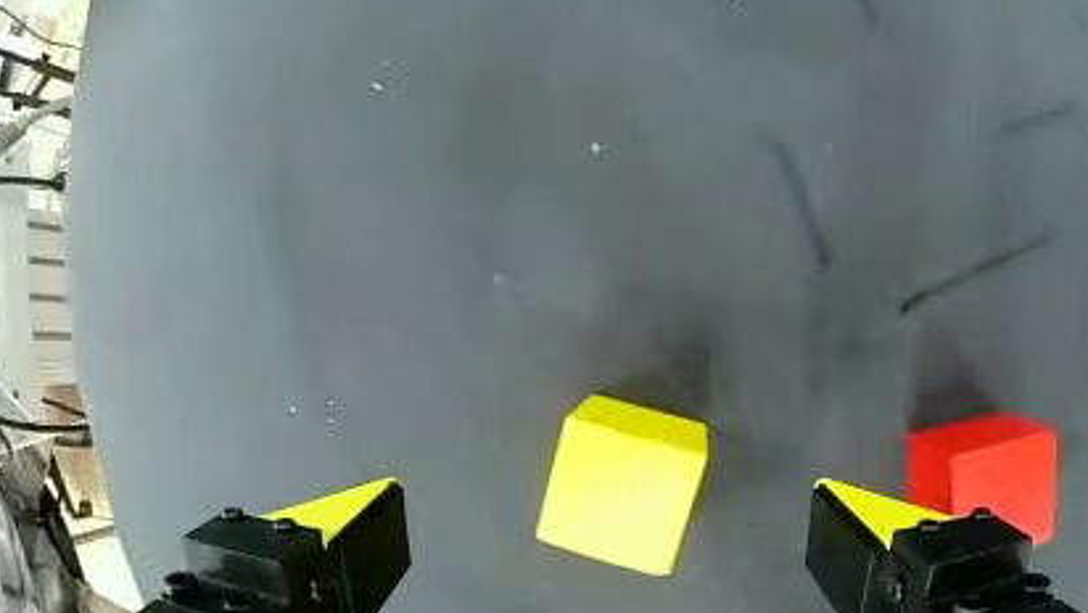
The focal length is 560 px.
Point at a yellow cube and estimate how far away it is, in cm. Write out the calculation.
Position in the image: (629, 463)
Opposite edges: (552, 465), (692, 503)
Apparent size = sqrt((692 - 552)**2 + (503 - 465)**2) = 145 px
True size ~ 3.1 cm
Distance = focal length * true size / apparent size = 560 * 3.1 / 145 = 12.0 cm
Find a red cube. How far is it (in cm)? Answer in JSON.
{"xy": [999, 463], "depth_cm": 9.8}
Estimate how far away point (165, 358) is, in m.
0.17
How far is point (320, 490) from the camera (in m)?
0.16
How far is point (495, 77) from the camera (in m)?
0.15
